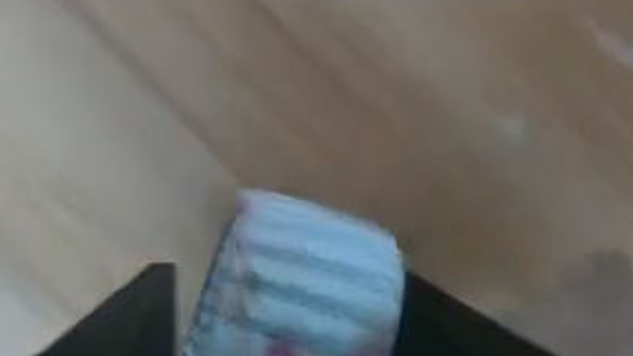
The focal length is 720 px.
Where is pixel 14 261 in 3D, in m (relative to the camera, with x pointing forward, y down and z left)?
(0.126, 0.015, 0.055)

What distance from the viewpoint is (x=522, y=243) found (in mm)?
103

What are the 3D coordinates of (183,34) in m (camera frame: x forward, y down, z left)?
(0.101, -0.020, 0.019)

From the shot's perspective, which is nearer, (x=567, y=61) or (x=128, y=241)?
(x=567, y=61)

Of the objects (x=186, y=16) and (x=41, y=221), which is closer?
(x=186, y=16)

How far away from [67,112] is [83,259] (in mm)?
27

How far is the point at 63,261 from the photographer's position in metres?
0.123

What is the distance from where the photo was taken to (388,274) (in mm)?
94

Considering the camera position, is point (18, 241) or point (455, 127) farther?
point (18, 241)

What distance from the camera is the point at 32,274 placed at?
0.414ft

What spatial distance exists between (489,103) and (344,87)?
0.061ft

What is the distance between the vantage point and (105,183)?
4.50 inches

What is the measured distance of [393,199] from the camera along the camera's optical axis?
104mm

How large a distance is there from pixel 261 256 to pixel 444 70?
0.109 ft

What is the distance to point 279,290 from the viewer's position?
0.089m

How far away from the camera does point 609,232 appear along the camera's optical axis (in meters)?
0.099

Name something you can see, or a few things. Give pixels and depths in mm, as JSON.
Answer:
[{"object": "small white tube", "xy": [295, 343], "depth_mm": 89}, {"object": "light wooden table", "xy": [159, 3], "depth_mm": 100}]

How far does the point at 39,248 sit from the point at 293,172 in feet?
0.166
